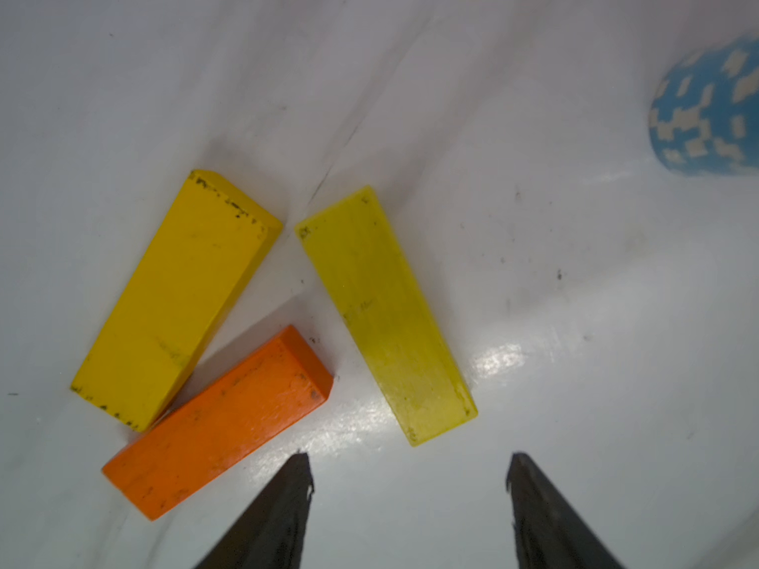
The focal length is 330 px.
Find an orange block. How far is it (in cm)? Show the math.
Position in the image: (219, 418)
Opposite edges: (127, 497), (316, 356)
Apparent span = √((316 − 127)² + (497 − 356)²) = 236 px
Physical span ≈ 9.0 cm
Depth = focal length × physical span ÷ apparent span = 330 × 9.0 ÷ 236 = 12.6 cm
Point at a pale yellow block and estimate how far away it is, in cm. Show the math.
Position in the image: (384, 315)
Opposite edges: (332, 205), (443, 433)
Apparent span = √((443 − 332)² + (433 − 205)²) = 254 px
Physical span ≈ 8.5 cm
Depth = focal length × physical span ÷ apparent span = 330 × 8.5 ÷ 254 = 11.0 cm
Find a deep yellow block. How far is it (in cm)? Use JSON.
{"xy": [173, 300], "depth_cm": 11.3}
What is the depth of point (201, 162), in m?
0.117
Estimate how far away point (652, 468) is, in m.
0.152
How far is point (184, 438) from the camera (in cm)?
12.5
